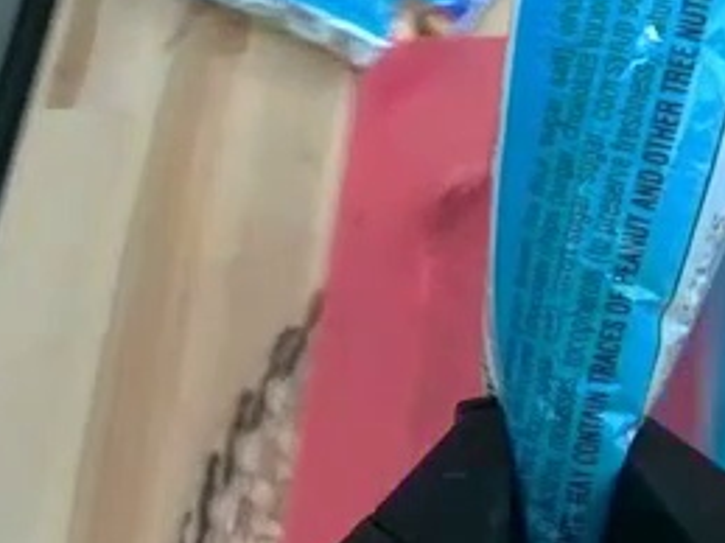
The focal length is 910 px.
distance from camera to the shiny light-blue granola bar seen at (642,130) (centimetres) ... 8.0
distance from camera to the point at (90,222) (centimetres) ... 38.1
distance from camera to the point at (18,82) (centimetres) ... 41.9
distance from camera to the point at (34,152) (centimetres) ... 40.2
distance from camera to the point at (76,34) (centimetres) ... 41.8
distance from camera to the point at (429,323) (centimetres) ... 31.3
